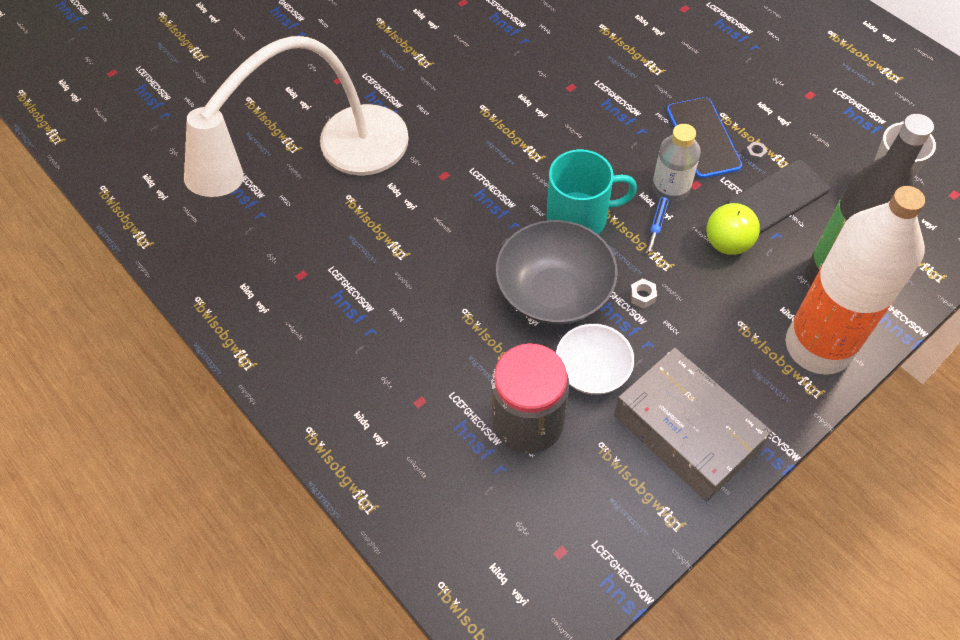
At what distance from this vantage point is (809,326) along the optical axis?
1.135m

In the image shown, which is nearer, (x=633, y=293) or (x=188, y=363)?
(x=633, y=293)

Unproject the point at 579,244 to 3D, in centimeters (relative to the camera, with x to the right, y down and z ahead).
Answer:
(13.6, -10.3, 127.0)

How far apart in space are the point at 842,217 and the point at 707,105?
1.171ft

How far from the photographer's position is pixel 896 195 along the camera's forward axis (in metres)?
0.946

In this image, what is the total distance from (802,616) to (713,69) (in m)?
1.034

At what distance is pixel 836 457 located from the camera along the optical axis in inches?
75.83

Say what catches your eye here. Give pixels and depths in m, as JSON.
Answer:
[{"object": "bowl", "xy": [556, 271], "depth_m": 1.274}, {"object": "screwdriver", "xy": [658, 220], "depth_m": 1.301}]

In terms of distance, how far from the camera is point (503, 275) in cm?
124.1

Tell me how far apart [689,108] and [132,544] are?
4.442 feet

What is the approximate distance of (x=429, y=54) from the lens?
1.491 meters

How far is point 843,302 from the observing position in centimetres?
105.5

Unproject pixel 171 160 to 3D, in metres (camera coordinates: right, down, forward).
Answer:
(-0.462, -0.239, 1.394)

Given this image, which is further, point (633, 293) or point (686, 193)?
point (686, 193)

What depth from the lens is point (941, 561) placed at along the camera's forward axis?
5.952 ft

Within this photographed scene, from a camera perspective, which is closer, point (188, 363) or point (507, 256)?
point (507, 256)

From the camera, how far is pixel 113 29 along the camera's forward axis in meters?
1.536

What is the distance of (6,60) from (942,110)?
1472 mm
